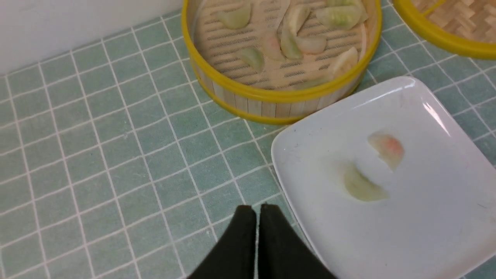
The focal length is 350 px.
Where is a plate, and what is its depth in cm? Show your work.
Location: (426, 240)
Edge pixels: (306, 235), (478, 149)
Size in pixels = √((478 - 306)² + (235 - 149)²) = 192 px
True size ≈ 24.3 cm
Depth = focal length × true size / size in pixels = 350 × 24.3 / 192 = 44.3 cm
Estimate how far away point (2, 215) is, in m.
0.432
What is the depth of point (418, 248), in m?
0.405
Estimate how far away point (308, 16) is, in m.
0.500
